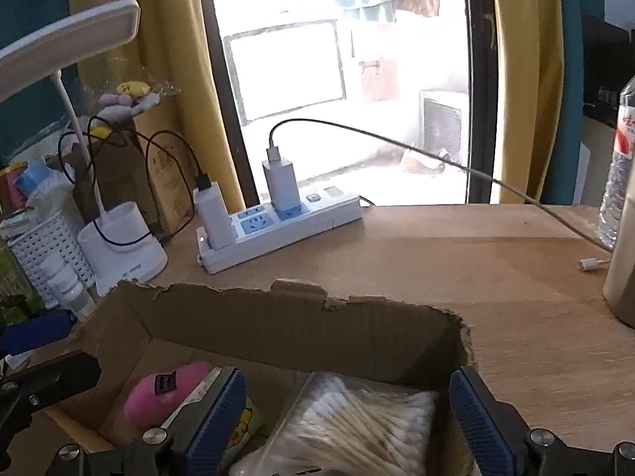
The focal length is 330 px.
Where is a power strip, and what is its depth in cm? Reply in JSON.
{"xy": [261, 229], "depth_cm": 34.3}
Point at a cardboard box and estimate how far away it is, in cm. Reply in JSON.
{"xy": [282, 333], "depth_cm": 20.7}
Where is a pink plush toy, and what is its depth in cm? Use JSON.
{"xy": [157, 393], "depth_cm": 18.0}
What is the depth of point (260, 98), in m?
1.625
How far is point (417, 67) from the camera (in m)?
1.314
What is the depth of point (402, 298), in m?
0.276
